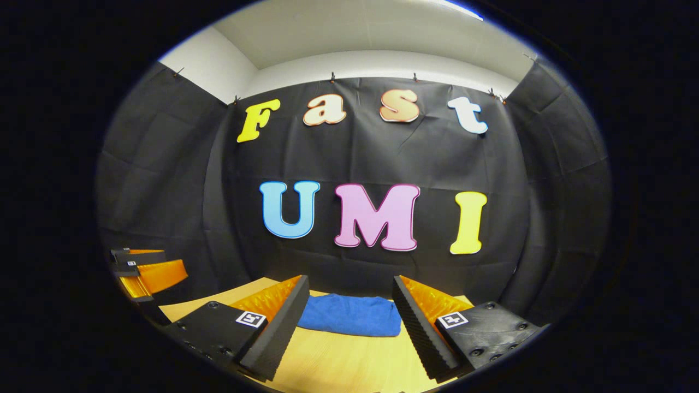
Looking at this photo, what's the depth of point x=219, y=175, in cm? It's 81.5cm away.
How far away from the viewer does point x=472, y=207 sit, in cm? It's about 63.5cm away.
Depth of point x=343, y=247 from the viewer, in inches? Somewhere near 28.8in.
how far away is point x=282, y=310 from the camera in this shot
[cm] Maybe 8.0cm.
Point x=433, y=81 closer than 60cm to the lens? no
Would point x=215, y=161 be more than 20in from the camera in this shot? yes
